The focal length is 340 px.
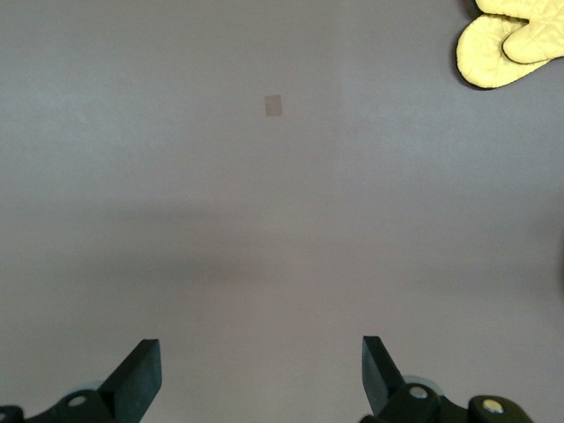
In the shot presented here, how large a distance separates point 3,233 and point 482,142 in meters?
0.770

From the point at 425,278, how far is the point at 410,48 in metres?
0.347

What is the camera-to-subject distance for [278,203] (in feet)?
1.737

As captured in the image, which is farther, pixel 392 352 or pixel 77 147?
pixel 392 352

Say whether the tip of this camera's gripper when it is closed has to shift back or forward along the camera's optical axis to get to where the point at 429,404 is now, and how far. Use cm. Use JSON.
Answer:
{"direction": "back", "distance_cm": 6.6}

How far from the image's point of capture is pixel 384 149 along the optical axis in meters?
0.511

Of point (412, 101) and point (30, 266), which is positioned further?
point (30, 266)

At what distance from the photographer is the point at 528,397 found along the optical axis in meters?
0.566

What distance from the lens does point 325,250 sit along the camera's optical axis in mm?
539

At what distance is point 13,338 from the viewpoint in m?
0.584

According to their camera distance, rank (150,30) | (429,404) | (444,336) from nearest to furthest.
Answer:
(429,404), (150,30), (444,336)

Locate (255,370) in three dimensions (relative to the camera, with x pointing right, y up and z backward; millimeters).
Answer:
(-50, -263, -578)

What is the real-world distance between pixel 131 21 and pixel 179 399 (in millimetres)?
615

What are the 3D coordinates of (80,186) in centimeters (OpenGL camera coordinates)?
(-32.4, 4.6, -53.8)

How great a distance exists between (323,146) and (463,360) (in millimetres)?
421

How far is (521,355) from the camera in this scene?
55.5cm

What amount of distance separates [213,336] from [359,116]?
422 millimetres

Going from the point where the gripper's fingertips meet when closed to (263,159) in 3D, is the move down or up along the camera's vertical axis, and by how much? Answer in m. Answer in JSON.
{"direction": "up", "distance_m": 0.148}

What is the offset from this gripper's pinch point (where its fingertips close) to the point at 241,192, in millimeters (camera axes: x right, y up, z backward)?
(-57, 98, -365)

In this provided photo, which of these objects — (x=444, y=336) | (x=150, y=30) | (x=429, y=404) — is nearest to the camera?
(x=429, y=404)

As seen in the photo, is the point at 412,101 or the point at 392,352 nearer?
the point at 412,101

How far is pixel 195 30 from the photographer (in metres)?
0.496

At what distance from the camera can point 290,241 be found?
0.538 meters

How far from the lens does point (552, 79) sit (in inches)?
19.18

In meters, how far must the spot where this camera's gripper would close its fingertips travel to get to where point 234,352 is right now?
0.449

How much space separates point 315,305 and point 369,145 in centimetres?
26.5

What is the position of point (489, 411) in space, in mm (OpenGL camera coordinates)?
(56, -54, -93)
